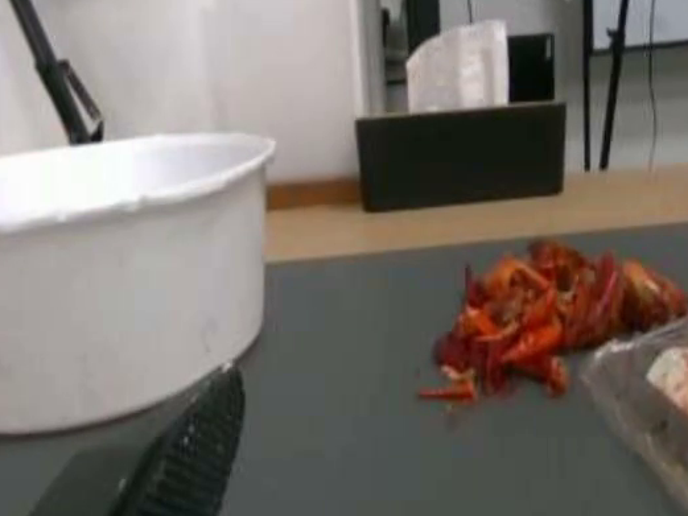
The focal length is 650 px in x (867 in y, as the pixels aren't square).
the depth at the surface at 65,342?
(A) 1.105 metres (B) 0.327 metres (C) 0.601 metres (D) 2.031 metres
B
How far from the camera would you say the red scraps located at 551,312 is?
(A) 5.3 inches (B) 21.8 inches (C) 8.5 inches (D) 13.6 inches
D
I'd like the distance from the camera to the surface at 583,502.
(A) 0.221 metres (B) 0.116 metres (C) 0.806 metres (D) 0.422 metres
A
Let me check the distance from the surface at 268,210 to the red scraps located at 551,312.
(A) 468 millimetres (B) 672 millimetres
A
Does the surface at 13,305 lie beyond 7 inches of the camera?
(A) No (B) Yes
B
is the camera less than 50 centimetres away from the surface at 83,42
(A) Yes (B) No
B
